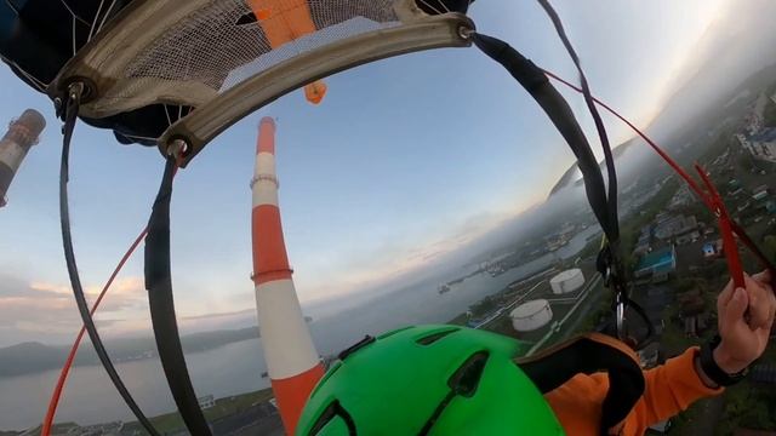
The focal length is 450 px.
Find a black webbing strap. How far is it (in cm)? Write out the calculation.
Location: (578, 149)
Endpoints: (486, 35), (637, 311)
Size in pixels = √((637 − 486)² + (311 − 35)²) = 315 px
Physical size ≈ 45.6 cm
Distance = focal length × physical size ÷ size in pixels = 450 × 45.6 ÷ 315 = 65.1 cm
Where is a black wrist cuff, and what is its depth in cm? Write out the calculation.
Location: (715, 367)
Endpoints: (702, 345), (731, 384)
Size in pixels = √((731 − 702)² + (384 − 345)²) = 49 px
Physical size ≈ 6.7 cm
Distance = focal length × physical size ÷ size in pixels = 450 × 6.7 ÷ 49 = 61.5 cm
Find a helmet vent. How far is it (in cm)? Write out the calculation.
Location: (468, 374)
Endpoints: (456, 394), (485, 351)
Size in pixels = √((485 − 456)² + (394 − 351)²) = 52 px
Physical size ≈ 6.0 cm
Distance = focal length × physical size ÷ size in pixels = 450 × 6.0 ÷ 52 = 51.9 cm
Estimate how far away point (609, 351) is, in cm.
54.9
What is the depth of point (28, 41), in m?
0.830
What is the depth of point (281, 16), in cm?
91.0
